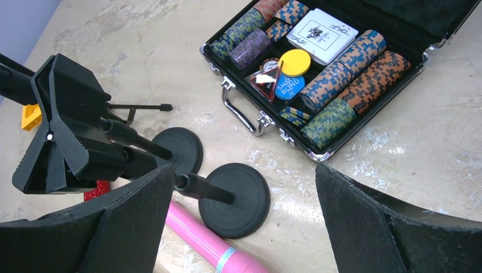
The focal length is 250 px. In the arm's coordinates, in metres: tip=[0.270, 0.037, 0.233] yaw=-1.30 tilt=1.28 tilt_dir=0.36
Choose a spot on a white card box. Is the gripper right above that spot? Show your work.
White card box: pixel (321, 35)
Where the gripper would land: (293, 226)
Gap right in the image ~ 0.079 m
Gap up in the image ~ 0.279 m
Image right, in the arm's axes = (cos(yaw), sin(yaw)) = (cos(-1.30), sin(-1.30)) = (0.267, -0.964)
Image up, in the arm's axes = (-sin(yaw), cos(yaw)) = (0.964, 0.267)
Move = gap right * image right + gap up * image up = 0.079 * (0.267, -0.964) + 0.279 * (0.964, 0.267) = (0.290, -0.002) m
Target = tip + move = (0.270, 0.037) + (0.290, -0.002) = (0.560, 0.035) m
Length of the move = sqrt(0.290**2 + (-0.002)**2) = 0.290 m
Lined up (within 0.02 m)? 0.290 >= 0.02, so no
